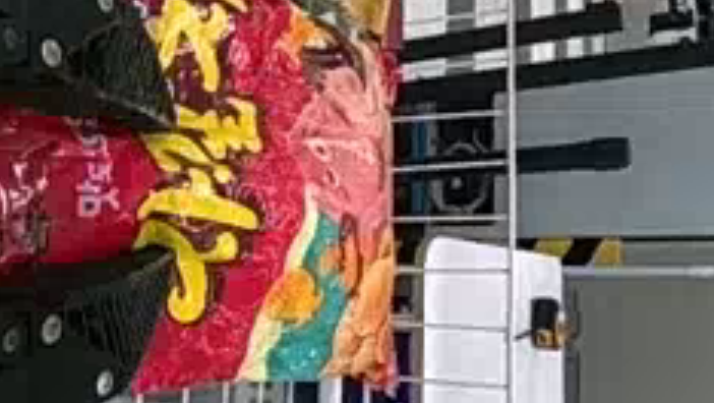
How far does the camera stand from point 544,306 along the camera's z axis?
1.040m

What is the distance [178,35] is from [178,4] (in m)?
0.010

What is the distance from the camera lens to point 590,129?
166.1cm

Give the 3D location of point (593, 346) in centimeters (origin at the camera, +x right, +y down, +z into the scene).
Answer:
(67.7, 41.4, 186.1)

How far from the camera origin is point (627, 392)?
1.797m

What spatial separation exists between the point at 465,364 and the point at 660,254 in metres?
1.204

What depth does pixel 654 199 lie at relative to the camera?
1.562m

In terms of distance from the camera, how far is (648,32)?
7922mm

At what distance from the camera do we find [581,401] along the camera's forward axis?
1863 millimetres

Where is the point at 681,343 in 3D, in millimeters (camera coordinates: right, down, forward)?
(873, 381, 1731)

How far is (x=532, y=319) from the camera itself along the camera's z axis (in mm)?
1041

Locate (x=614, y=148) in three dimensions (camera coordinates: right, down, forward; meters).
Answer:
(0.550, -0.114, 1.376)

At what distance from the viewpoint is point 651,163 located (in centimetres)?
157.6

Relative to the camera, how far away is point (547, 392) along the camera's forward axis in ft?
3.572
